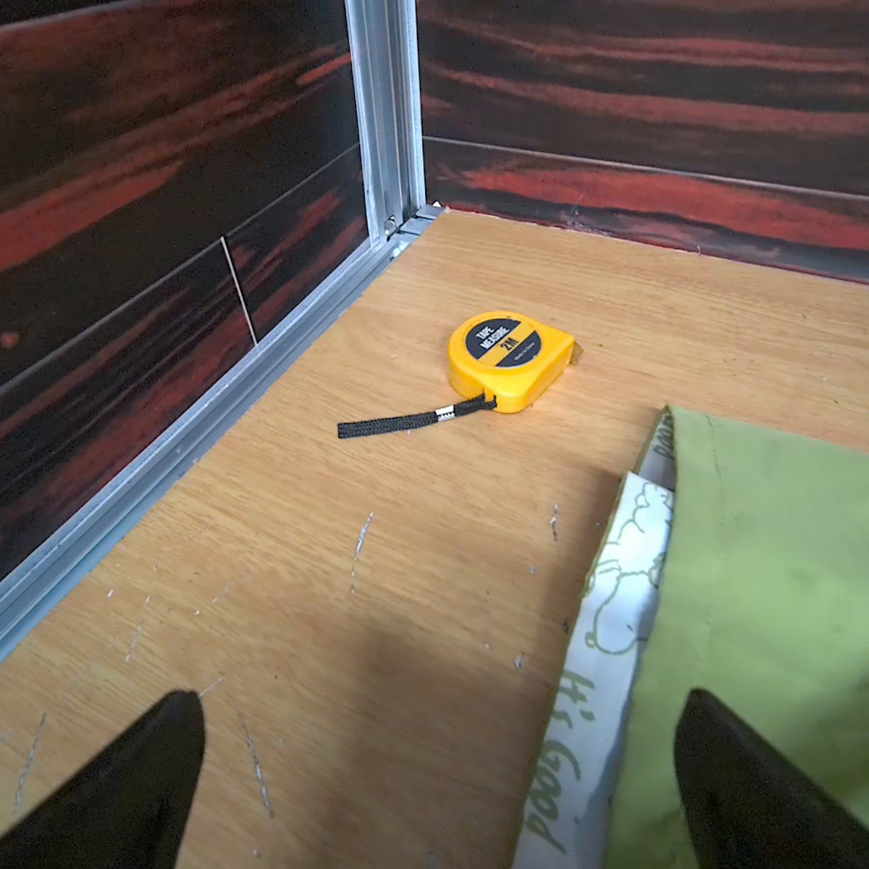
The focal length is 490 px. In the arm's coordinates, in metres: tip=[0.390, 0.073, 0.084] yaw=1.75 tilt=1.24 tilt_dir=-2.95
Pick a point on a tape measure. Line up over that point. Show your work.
Tape measure: pixel (510, 360)
Spot straight below the gripper: (436, 812)
Gap right in the image ≈ 0.041 m
Gap up in the image ≈ 0.178 m
Image right, in the arm's axes = (cos(yaw), sin(yaw)) = (cos(1.75), sin(1.75)) = (-0.178, 0.984)
Image up, in the arm's axes = (-sin(yaw), cos(yaw)) = (-0.984, -0.178)
Move = gap right × image right + gap up × image up = 0.041 × (-0.178, 0.984) + 0.178 × (-0.984, -0.178) = (-0.182, 0.009) m
Goal = tip + move = (0.390, 0.073) + (-0.182, 0.009) = (0.208, 0.082) m
Distance to move = √((-0.182)² + 0.009²) = 0.182 m
Lined up already (within 0.02 m)? 0.182 ≥ 0.02, so no
